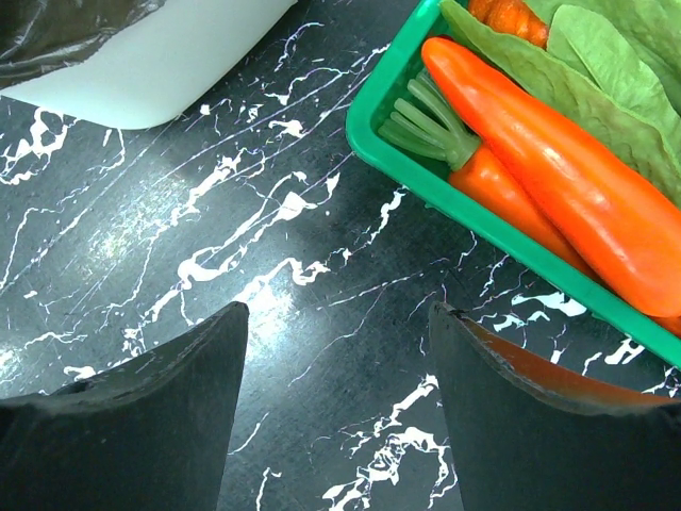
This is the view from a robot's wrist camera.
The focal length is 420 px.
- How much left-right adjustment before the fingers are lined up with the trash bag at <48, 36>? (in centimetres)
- 8.1 centimetres left
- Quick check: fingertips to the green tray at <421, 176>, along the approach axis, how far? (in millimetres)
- about 78 millimetres
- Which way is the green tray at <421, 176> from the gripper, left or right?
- right
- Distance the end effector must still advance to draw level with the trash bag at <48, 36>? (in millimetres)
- about 41 millimetres
